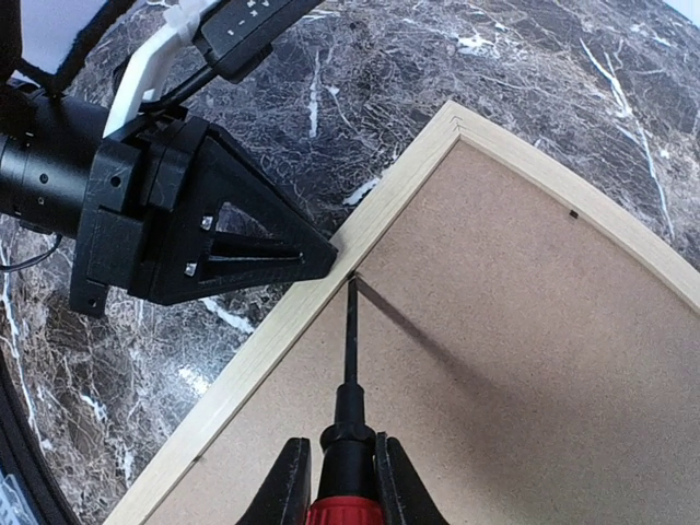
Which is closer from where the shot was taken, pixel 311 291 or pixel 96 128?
pixel 96 128

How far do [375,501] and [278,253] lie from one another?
12.4 cm

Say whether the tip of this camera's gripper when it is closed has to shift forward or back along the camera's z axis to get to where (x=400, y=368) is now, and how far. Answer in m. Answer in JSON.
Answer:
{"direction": "forward", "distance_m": 0.069}

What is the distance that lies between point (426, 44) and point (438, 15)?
40 mm

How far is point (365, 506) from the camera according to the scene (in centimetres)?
6.0

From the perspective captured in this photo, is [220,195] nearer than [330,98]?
Yes

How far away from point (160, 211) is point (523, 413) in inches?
6.73

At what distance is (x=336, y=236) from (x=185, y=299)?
0.255ft

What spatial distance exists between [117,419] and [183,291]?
13.7cm

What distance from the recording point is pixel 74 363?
0.22m

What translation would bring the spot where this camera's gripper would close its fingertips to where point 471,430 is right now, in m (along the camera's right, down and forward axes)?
(0.058, 0.022, 0.055)

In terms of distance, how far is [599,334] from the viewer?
0.15m

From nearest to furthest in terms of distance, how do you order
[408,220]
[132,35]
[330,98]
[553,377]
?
[553,377]
[408,220]
[330,98]
[132,35]

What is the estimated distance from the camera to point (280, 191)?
163 mm

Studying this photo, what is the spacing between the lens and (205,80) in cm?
12.3

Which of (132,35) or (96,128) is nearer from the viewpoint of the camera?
(96,128)

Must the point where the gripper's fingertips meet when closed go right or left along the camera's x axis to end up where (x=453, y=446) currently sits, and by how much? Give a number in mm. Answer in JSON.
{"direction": "right", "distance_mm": 50}

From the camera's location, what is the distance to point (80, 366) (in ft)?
0.71

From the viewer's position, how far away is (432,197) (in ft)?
0.60

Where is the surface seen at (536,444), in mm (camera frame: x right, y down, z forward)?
(89, 82, 140)

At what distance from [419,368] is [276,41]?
10.64 inches

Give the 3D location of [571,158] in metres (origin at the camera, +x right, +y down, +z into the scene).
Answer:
(0.142, -0.065, 0.195)

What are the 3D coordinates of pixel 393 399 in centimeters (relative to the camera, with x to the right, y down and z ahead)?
(2.4, 6.1, 15.9)

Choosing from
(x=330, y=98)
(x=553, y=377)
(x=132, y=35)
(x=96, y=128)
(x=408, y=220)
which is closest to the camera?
(x=96, y=128)

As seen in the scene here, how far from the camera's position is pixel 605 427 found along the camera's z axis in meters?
0.13

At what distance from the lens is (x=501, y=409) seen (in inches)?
5.83

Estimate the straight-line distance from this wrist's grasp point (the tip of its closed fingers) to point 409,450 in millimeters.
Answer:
72
